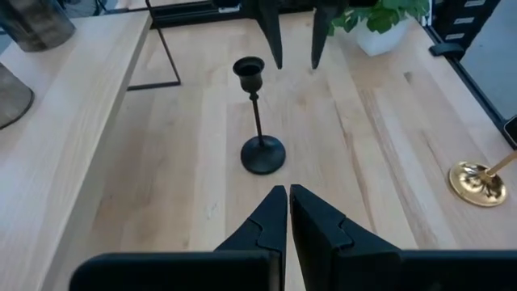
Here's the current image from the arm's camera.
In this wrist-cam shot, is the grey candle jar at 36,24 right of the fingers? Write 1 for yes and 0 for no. 0
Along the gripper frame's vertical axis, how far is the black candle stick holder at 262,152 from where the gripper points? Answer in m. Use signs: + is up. -0.084
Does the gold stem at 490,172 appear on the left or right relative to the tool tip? right
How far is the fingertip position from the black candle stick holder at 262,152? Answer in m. 0.283
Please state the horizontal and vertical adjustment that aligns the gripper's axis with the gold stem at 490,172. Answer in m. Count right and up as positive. (0.288, -0.089)
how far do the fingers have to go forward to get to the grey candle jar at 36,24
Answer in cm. 27.0
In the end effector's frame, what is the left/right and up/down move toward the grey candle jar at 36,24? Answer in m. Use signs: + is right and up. (-0.299, 0.091)
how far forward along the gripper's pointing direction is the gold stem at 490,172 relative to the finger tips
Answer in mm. 209
